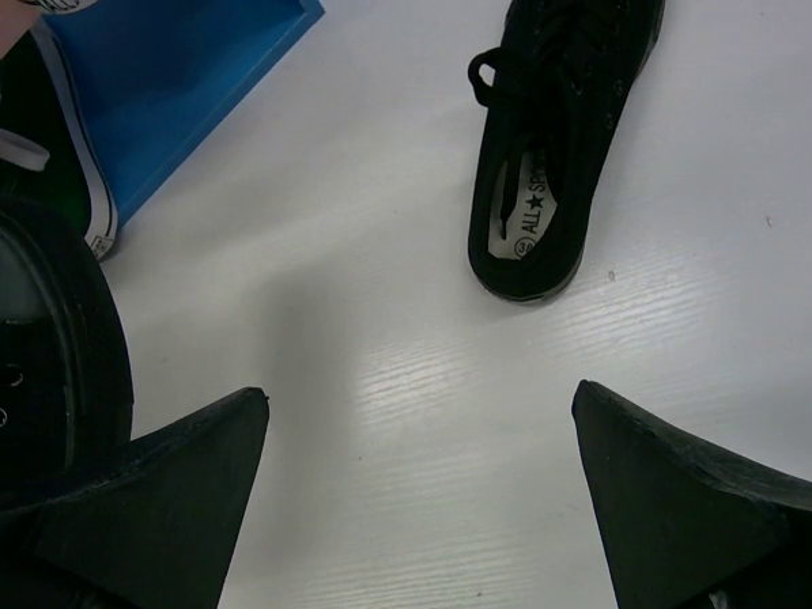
### What's the forward offset of the black sneaker at <64, 366> from the fingertips along the tool axis in mm? Return JSON.
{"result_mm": 40}

### Could you tell me how far to the left or right the black sneaker at <64, 366> is from the fingers in mm? Return JSON. Count left as positive.
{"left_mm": 138}

### Find: distance between gripper tips and the shoe at <569, 57>. (in mm) Return JSON.
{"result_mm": 207}

